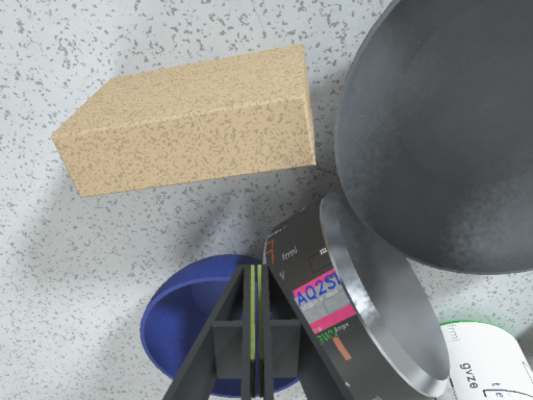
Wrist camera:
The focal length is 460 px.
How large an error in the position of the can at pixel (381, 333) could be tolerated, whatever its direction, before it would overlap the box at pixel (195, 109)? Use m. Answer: 0.03
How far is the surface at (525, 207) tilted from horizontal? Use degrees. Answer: 38
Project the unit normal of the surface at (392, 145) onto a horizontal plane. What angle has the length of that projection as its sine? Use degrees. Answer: 32
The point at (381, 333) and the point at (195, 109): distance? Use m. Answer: 0.09
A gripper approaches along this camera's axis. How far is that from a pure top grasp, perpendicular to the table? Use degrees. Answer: 33
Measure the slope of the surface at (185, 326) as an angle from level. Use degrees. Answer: 56
